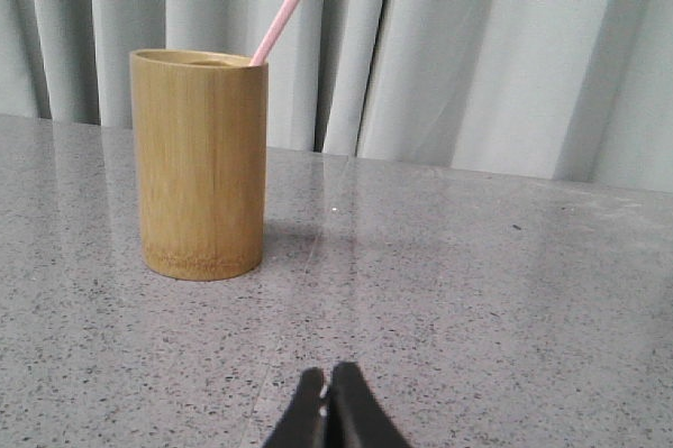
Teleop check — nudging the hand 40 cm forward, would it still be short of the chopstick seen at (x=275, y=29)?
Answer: no
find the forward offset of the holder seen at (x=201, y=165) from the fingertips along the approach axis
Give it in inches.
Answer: About 8.2 in along the axis.
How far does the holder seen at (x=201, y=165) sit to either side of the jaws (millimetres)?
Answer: It's 74 mm left.
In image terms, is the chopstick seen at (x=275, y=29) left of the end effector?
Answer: yes
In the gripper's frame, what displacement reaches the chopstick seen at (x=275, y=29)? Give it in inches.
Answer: Move the gripper 1.3 in left, 3.2 in up and 9.4 in forward.
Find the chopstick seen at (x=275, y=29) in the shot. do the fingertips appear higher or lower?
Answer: In the shot, the fingertips appear lower than the chopstick seen at (x=275, y=29).
